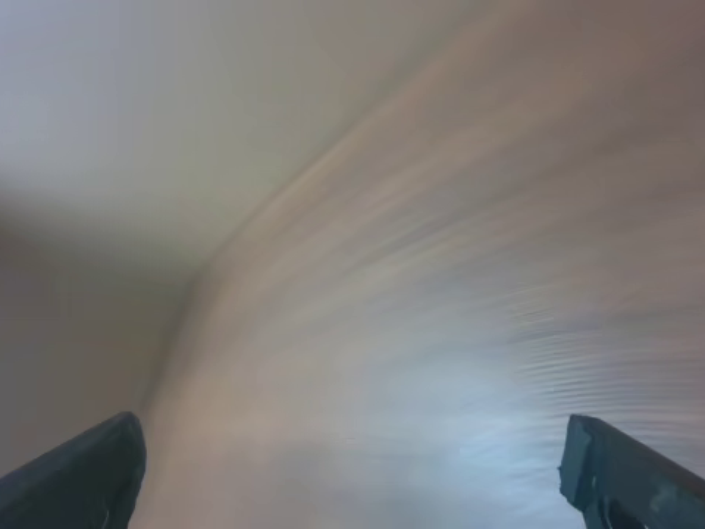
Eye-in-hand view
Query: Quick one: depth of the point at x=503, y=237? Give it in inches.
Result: 11.9 inches
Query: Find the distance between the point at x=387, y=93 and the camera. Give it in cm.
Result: 56.8 centimetres
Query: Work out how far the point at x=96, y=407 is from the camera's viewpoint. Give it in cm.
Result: 92.8 centimetres
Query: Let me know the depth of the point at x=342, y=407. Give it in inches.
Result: 14.7 inches
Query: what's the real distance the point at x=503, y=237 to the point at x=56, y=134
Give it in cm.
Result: 77.3 centimetres
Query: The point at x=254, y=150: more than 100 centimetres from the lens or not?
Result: no
